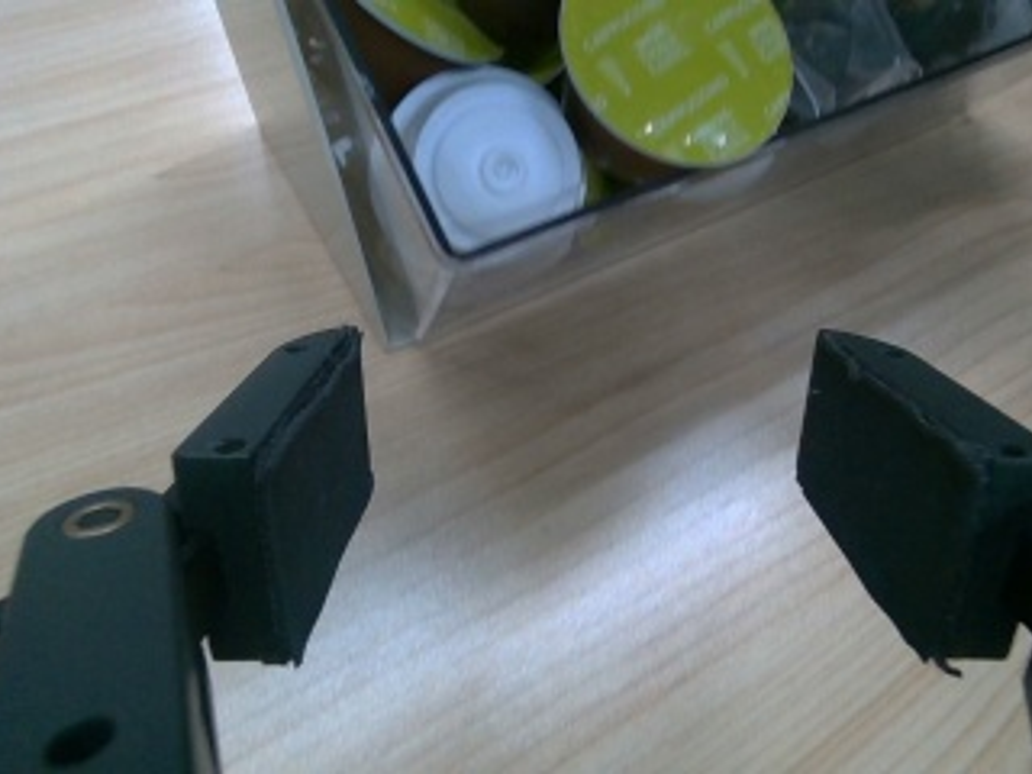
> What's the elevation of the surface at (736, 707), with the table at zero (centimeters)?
0.0 cm
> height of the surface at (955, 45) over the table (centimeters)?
6.4 cm
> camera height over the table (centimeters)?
17.4 cm
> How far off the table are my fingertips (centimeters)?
7.5 cm
